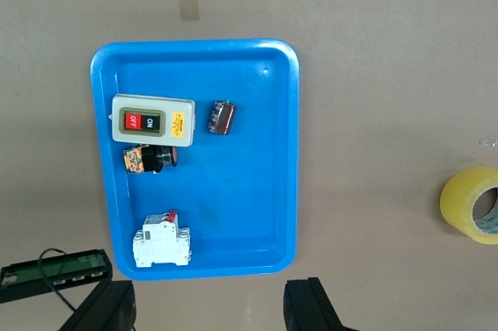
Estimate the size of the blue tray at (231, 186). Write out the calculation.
True size ≈ 32.9 cm
Edge pixels: (194, 41), (199, 276)
Size in pixels = √((199 − 194)² + (276 − 41)²) = 235 px
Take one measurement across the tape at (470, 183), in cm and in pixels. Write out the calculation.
True size ≈ 10.8 cm
Edge pixels: (475, 167), (475, 240)
Size in pixels = 240 − 167 = 73 px
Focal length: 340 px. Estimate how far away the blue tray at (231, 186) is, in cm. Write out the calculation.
Depth = focal length × true size ÷ size in pixels = 340 × 32.9 ÷ 235 = 47.6 cm
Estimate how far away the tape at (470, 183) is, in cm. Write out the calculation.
Depth = focal length × true size ÷ size in pixels = 340 × 10.8 ÷ 73 = 50.3 cm
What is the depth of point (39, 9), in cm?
42.5
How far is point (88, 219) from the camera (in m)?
0.504
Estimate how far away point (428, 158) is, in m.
0.508
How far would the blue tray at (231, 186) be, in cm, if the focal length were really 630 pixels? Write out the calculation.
Depth = focal length × true size ÷ size in pixels = 630 × 32.9 ÷ 235 = 88.2 cm
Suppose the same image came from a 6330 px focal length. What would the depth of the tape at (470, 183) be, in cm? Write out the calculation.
Depth = focal length × true size ÷ size in pixels = 6330 × 10.8 ÷ 73 = 936.5 cm
